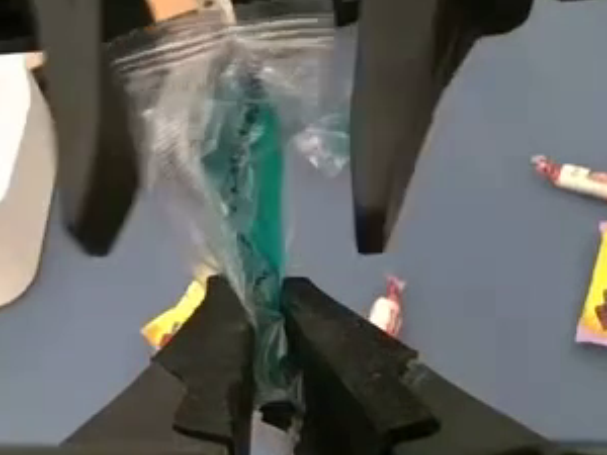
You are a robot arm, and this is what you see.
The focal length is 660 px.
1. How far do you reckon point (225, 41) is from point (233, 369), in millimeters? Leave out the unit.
61
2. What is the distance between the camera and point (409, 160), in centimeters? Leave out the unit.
9.4
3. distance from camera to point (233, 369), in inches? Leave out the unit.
2.8
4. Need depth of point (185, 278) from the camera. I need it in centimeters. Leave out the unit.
38.5
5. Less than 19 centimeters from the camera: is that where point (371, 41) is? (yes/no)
yes
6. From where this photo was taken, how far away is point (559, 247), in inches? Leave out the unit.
13.5
